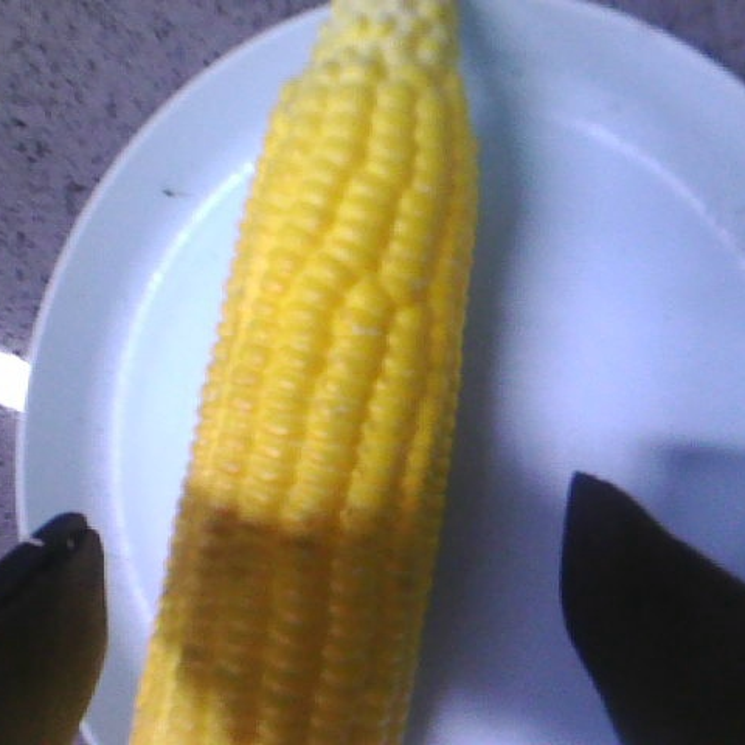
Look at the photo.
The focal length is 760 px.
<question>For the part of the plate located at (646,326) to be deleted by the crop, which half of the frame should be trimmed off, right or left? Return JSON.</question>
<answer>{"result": "right"}</answer>
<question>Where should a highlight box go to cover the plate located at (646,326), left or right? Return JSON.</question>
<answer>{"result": "right"}</answer>
